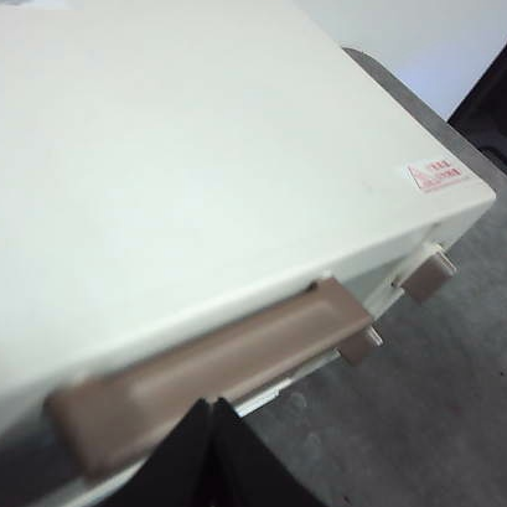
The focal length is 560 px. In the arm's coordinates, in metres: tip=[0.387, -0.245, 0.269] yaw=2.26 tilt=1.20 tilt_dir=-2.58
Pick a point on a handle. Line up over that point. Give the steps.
Handle: pixel (205, 383)
Spot straight below the gripper: (175, 486)
Offset right in the image ≈ 0.011 m
Offset up in the image ≈ 0.042 m
Image right, in the arm's axes = (cos(yaw), sin(yaw)) = (cos(2.26), sin(2.26)) = (-0.636, 0.772)
Image up, in the arm's axes = (-sin(yaw), cos(yaw)) = (-0.772, -0.636)
Move = offset right × image right + offset up × image up = 0.011 × (-0.636, 0.772) + 0.042 × (-0.772, -0.636) = (-0.039, -0.018) m
New position = tip + move = (0.387, -0.245) + (-0.039, -0.018) = (0.348, -0.263) m
Distance to move = √((-0.039)² + (-0.018)²) = 0.043 m
Lined up to begin with (within 0.02 m)? 0.043 ≥ 0.02, so no
